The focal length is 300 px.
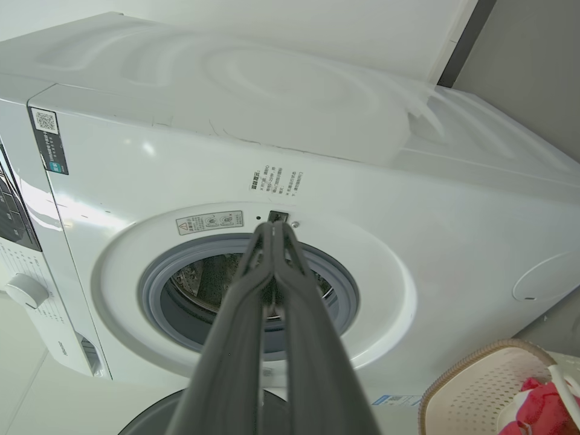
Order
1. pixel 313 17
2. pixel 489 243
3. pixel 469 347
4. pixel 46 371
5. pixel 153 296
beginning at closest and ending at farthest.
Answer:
1. pixel 489 243
2. pixel 153 296
3. pixel 469 347
4. pixel 313 17
5. pixel 46 371

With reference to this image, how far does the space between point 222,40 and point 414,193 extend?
20.44 inches

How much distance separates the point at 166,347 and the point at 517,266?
0.58 metres

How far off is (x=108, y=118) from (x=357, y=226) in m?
0.27

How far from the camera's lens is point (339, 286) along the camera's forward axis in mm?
438

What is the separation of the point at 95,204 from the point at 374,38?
0.76 m

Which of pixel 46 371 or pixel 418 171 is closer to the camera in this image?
pixel 418 171

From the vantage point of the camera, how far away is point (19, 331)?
3.616 ft

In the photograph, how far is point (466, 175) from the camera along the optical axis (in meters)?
0.33

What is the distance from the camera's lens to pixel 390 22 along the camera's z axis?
73.9cm

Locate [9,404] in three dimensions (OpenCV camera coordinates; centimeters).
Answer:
(-99.1, 66.6, 94.7)

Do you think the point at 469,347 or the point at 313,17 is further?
the point at 313,17

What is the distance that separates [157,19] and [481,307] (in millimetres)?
905

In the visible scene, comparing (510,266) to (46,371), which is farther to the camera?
(46,371)

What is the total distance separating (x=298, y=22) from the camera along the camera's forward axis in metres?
0.73

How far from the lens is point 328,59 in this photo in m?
0.72

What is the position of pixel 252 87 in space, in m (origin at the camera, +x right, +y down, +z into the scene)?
(-0.051, -0.174, 0.393)

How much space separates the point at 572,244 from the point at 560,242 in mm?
21

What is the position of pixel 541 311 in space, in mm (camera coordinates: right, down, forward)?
(397, 149, 484)

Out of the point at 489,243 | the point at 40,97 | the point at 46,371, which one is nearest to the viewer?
the point at 40,97

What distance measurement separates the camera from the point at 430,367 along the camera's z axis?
59.1 centimetres

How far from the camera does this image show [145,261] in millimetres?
392

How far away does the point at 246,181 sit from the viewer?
296mm
